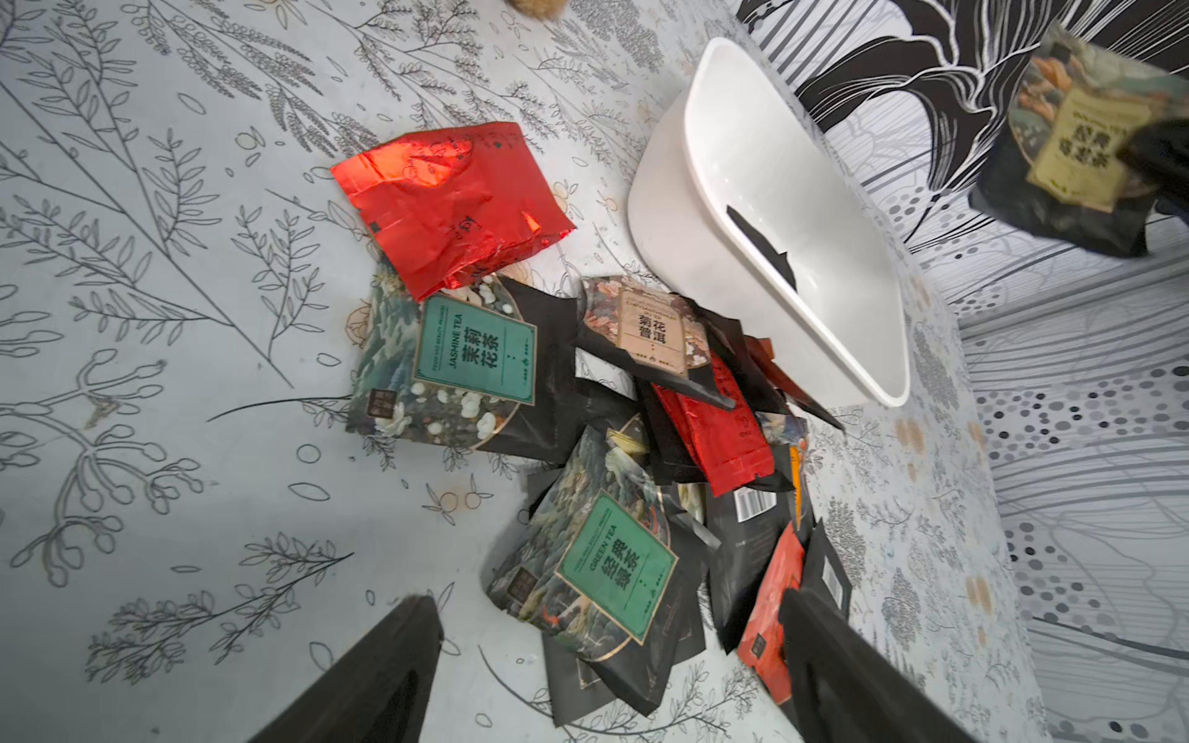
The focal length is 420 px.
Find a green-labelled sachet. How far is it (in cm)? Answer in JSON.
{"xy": [617, 560], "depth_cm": 17.6}
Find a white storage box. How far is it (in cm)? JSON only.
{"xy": [771, 194], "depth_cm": 34.6}
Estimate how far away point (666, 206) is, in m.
0.23
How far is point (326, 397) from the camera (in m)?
0.14
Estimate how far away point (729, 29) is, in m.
0.46
